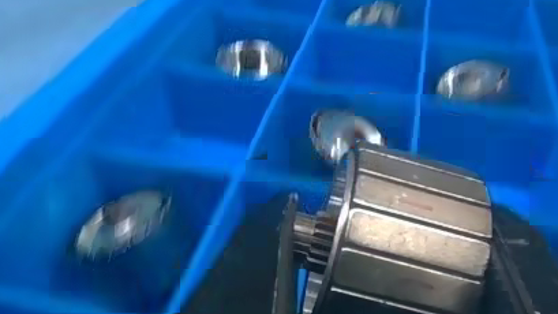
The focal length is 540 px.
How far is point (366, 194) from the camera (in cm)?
8.1
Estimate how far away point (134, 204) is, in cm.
15.6
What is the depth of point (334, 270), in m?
0.077
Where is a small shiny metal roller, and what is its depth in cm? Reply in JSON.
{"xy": [336, 131], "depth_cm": 18.6}
